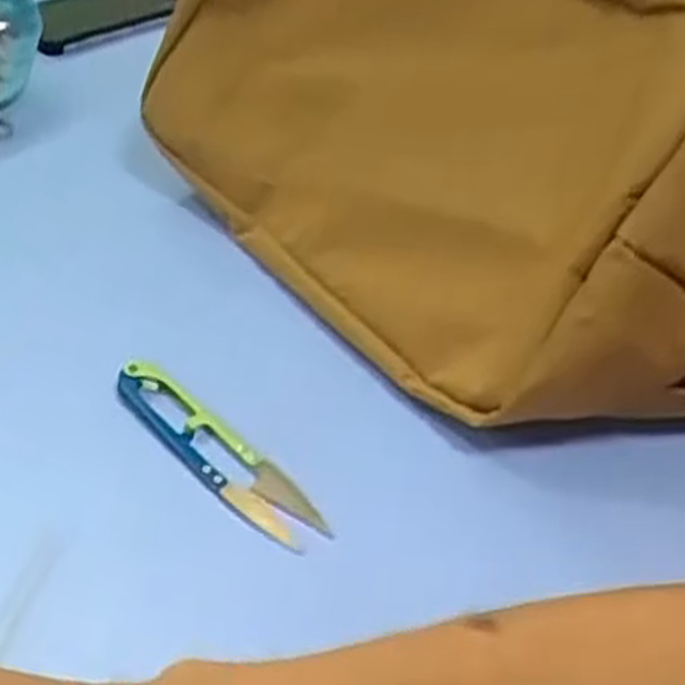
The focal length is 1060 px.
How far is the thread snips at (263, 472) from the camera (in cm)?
44.0
